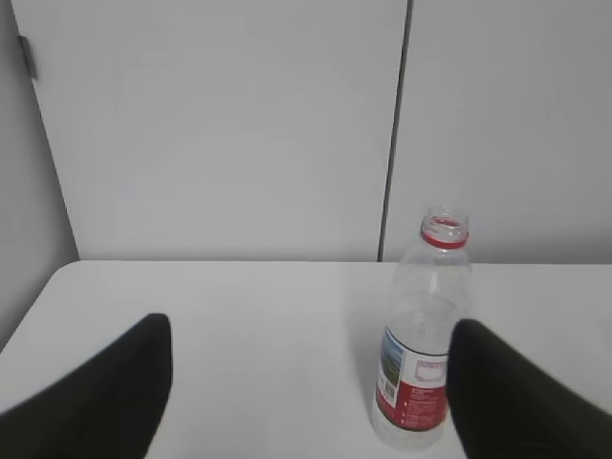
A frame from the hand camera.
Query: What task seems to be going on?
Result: Reaching for a bottle
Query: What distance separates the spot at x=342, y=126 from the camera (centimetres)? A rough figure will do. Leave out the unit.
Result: 55
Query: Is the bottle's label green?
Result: No, it's red and white.
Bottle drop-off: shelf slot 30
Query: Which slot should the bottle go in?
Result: The bottle should go in shelf slot 30.
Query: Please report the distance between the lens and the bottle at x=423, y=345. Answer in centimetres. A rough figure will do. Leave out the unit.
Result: 32
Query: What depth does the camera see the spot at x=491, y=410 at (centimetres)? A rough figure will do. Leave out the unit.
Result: 9
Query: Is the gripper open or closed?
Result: The gripper is open.
